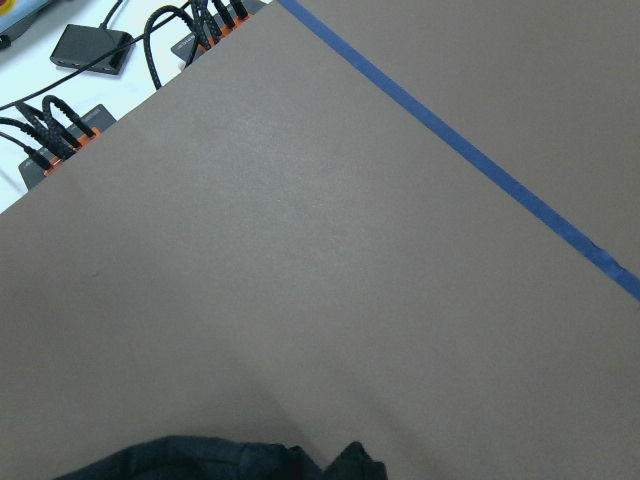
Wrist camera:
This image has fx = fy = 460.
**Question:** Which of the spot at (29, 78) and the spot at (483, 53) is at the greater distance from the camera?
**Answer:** the spot at (29, 78)

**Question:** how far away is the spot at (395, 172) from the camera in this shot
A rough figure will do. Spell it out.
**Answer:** two hundred eighty-four millimetres

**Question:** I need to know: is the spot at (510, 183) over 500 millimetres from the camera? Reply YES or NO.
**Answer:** NO

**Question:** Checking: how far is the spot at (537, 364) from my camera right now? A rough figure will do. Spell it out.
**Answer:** two hundred thirty-nine millimetres

